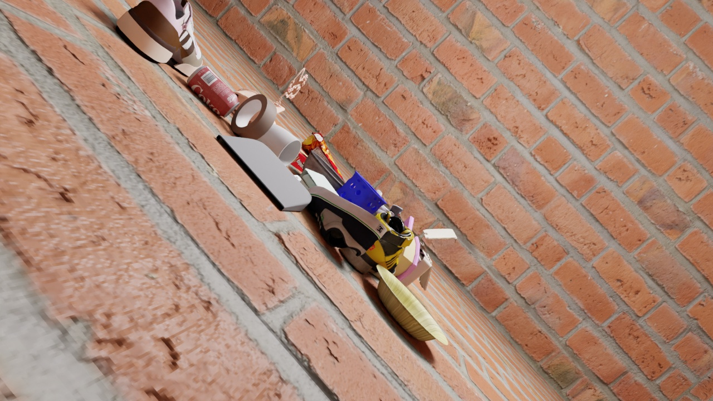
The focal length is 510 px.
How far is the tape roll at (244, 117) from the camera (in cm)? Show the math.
Endpoints: (266, 97), (237, 136)
True size ≈ 9.5 cm
Apparent size = √((266 - 237)² + (136 - 97)²) = 49 px
Distance = focal length · true size / apparent size = 510 · 9.5 / 49 = 98.9 cm
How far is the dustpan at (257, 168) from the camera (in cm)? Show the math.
Endpoints: (233, 136), (302, 210)
True size ≈ 18.7 cm
Apparent size = √((302 - 233)² + (210 - 136)²) = 101 px
Distance = focal length · true size / apparent size = 510 · 18.7 / 101 = 94.4 cm
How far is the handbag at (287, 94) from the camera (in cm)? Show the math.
Endpoints: (238, 97), (308, 73)
True size ≈ 18.1 cm
Apparent size = √((308 - 238)² + (97 - 73)²) = 74 px
Distance = focal length · true size / apparent size = 510 · 18.1 / 74 = 124.7 cm
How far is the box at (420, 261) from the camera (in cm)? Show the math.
Endpoints: (441, 228), (407, 285)
True size ≈ 16.7 cm
Apparent size = √((441 - 407)² + (285 - 228)²) = 66 px
Distance = focal length · true size / apparent size = 510 · 16.7 / 66 = 129.0 cm
